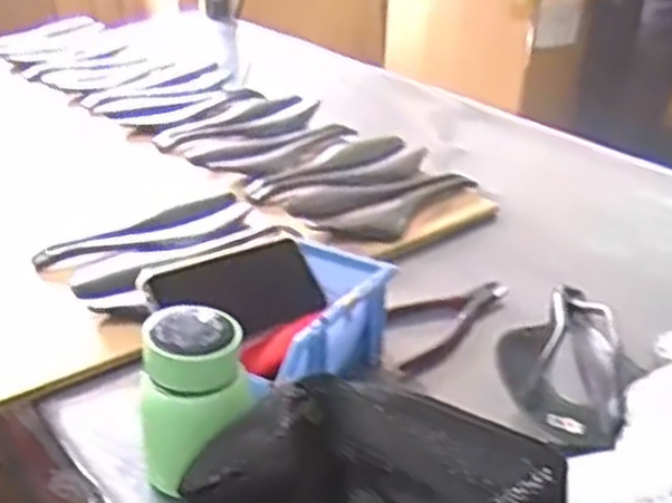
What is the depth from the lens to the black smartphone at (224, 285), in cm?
71.3
